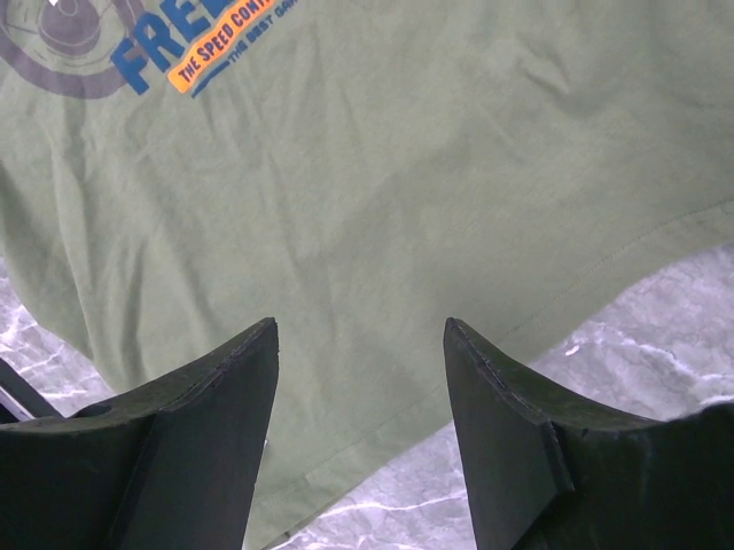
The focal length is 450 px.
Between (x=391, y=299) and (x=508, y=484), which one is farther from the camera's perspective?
(x=391, y=299)

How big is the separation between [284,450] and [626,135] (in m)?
0.276

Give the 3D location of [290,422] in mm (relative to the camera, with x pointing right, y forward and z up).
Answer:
(-55, 288, -96)

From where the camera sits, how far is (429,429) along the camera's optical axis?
0.282 m

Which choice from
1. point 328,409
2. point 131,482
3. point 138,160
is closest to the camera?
point 131,482

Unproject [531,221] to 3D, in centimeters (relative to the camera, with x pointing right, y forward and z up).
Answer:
(8.7, 25.3, 2.9)

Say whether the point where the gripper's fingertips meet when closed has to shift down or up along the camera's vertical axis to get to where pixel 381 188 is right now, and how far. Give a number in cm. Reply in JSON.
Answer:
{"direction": "up", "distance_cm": 6.6}

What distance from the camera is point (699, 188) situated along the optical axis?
0.798 ft

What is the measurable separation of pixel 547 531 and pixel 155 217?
0.257 metres

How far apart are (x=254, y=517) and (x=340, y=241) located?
20.0 centimetres

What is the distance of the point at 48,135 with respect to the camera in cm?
25.3

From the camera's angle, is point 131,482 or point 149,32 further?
point 149,32

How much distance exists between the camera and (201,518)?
0.275 ft

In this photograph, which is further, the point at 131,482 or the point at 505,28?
the point at 505,28

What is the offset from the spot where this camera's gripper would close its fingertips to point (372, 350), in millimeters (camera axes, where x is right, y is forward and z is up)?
(3, 123, -28)

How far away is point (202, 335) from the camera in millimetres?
268

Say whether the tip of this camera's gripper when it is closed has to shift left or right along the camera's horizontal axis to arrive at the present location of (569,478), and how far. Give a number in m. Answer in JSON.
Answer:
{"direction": "right", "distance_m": 0.029}

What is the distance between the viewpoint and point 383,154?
0.249m

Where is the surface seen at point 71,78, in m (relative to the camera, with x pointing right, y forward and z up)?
(-0.170, 0.248, 0.108)

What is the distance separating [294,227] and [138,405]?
18.7cm

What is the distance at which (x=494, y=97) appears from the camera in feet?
0.789

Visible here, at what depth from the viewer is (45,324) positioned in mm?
284

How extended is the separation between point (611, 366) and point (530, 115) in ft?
0.506

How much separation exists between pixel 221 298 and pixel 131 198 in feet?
0.252

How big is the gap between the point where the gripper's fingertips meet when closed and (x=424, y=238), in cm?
11.9

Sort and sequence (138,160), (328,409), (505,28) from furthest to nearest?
(328,409), (138,160), (505,28)

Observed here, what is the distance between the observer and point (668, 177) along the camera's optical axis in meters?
0.243
